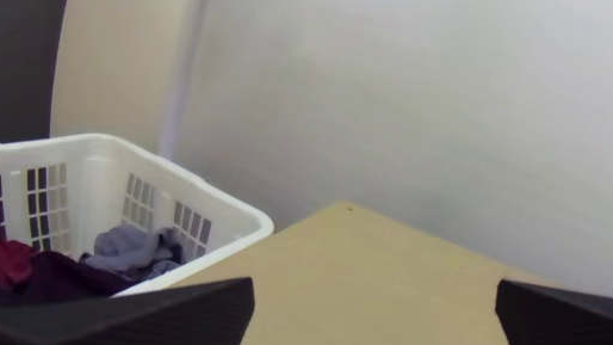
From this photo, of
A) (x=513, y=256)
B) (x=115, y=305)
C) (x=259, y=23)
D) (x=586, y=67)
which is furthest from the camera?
(x=259, y=23)

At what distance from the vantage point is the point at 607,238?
1.628ft

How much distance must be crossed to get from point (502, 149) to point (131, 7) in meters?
0.809

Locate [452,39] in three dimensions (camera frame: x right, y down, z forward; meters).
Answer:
(0.210, -0.198, 0.557)

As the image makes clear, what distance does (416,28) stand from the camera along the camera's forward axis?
57.7cm

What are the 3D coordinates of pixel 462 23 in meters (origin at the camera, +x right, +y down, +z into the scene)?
(0.221, -0.222, 0.545)

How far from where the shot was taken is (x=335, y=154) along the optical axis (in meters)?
0.679

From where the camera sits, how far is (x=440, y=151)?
0.604 metres

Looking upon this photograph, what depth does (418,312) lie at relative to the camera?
0.367 m

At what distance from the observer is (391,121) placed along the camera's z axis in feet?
2.055

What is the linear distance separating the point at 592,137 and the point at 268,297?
0.496 metres

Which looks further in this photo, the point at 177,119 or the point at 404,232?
the point at 177,119

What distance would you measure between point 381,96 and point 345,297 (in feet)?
1.167

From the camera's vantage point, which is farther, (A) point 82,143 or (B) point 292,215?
(B) point 292,215

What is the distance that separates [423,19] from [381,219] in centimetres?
30.4

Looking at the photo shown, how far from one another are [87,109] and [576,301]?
1097mm

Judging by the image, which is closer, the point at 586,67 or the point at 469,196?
the point at 586,67

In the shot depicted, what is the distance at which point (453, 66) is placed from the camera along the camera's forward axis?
1.856 feet

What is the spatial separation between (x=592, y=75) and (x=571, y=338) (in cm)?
56.9

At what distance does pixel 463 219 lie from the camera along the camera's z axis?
1.988ft

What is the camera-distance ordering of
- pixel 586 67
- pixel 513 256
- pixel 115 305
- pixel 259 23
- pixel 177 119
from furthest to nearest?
pixel 177 119 > pixel 259 23 > pixel 513 256 > pixel 586 67 > pixel 115 305

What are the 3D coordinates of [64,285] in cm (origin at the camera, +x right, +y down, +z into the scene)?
(-29.1, 12.8, 41.5)

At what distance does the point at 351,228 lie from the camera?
1.727 feet
